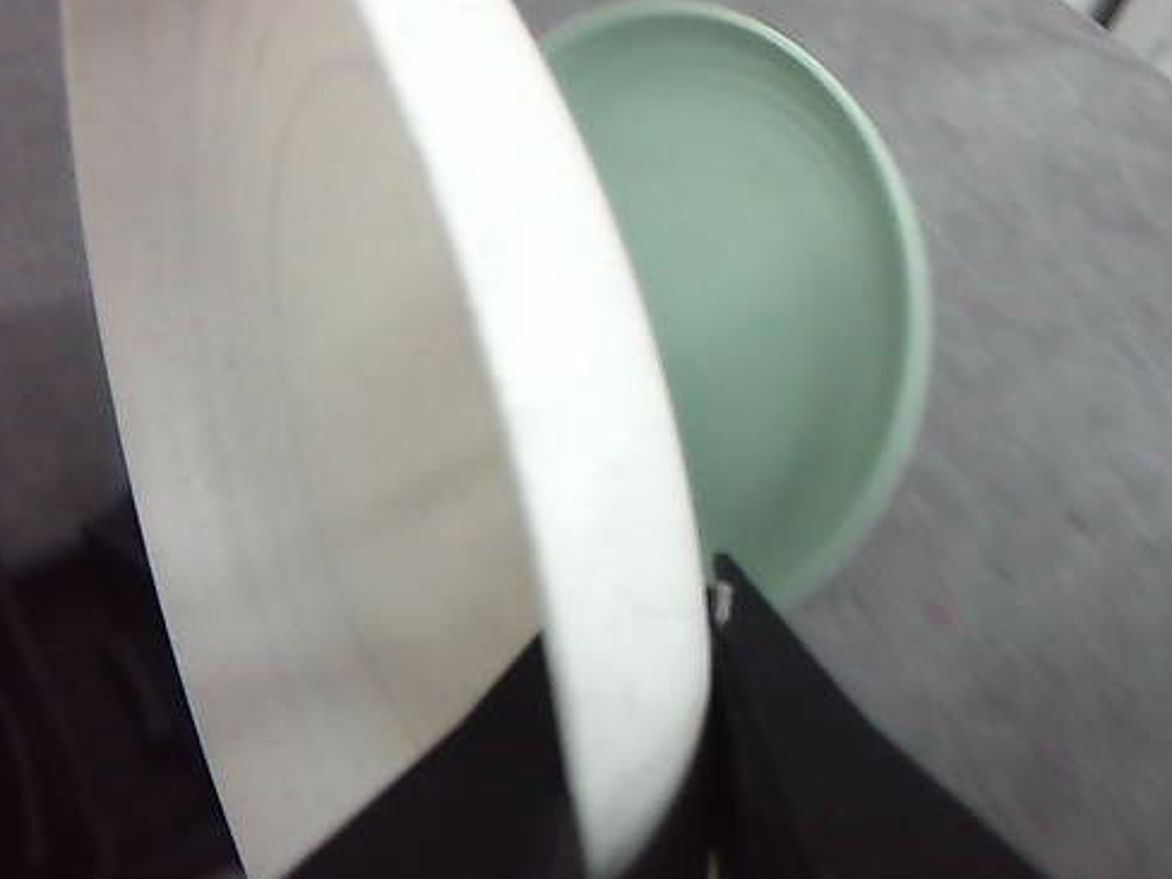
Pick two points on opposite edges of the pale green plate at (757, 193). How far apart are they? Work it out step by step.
True size ~ 16.9 cm
Edge pixels: (688, 0), (860, 538)
Size in the image = sqrt((860 - 688)**2 + (538 - 0)**2) = 565 px
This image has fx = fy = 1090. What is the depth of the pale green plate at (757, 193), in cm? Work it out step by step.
Depth = focal length * true size / size in the image = 1090 * 16.9 / 565 = 32.6 cm
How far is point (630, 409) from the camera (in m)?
0.08
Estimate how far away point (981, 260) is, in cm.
57.6
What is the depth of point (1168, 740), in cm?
41.2
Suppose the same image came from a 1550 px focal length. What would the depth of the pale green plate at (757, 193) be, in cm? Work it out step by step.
Depth = focal length * true size / size in the image = 1550 * 16.9 / 565 = 46.4 cm
